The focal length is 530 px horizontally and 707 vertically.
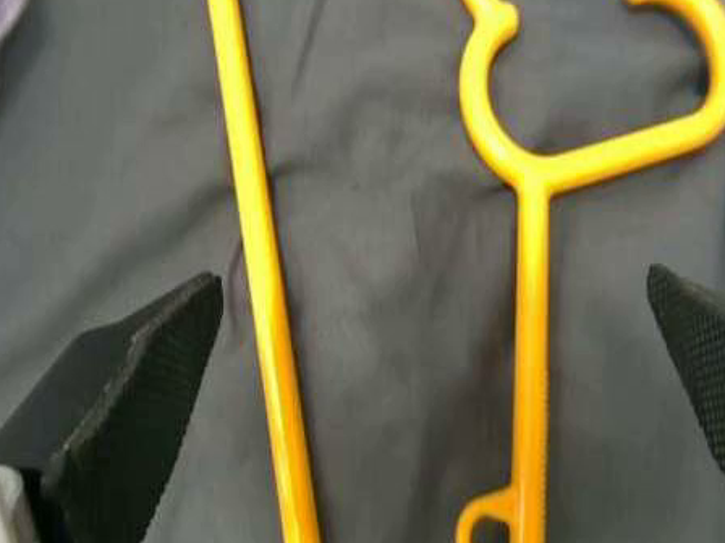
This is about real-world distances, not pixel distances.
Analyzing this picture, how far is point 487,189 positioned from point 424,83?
0.04 m

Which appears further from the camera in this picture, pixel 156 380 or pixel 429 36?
pixel 429 36

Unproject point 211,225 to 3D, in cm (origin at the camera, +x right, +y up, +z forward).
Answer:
(-5.3, 1.2, 18.8)

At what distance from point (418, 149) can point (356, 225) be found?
1.15 inches

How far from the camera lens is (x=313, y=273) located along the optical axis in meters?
0.18

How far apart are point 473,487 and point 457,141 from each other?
0.09 metres

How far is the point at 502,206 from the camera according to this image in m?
0.18

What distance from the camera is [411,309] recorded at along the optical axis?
0.584 ft

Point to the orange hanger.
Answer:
(529, 385)

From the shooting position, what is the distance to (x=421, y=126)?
18.4 cm

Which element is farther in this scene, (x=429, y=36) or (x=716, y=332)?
(x=429, y=36)

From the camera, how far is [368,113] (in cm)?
18.7

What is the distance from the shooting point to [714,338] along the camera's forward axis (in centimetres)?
9.8

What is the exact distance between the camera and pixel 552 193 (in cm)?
17.3

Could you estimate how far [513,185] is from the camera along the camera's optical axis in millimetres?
172

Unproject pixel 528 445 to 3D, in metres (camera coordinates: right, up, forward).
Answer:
(0.052, -0.041, 0.161)

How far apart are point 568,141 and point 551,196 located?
1.6 cm
